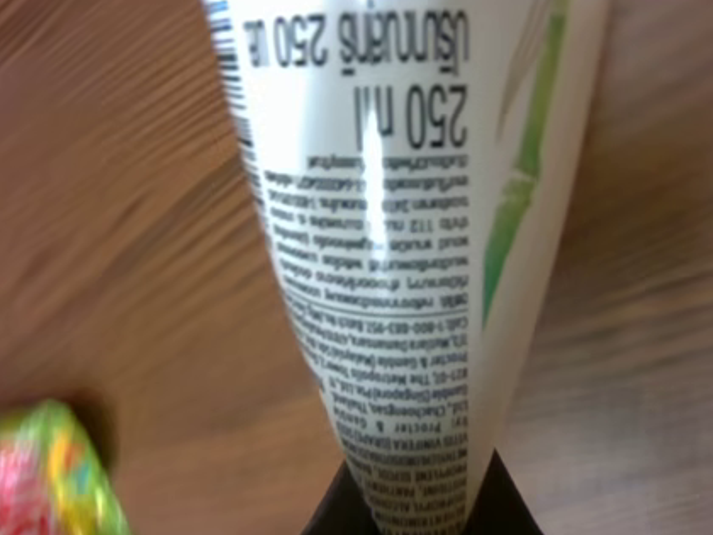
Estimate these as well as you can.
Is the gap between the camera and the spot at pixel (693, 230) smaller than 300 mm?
Yep
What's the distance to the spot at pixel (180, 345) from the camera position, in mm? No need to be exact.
283
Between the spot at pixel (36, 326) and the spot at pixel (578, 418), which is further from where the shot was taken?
spot at pixel (36, 326)
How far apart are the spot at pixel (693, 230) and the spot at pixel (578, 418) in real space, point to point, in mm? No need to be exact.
88
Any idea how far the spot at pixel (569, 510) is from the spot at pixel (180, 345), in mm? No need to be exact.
197
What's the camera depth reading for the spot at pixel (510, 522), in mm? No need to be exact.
61
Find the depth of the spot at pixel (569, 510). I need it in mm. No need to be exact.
232
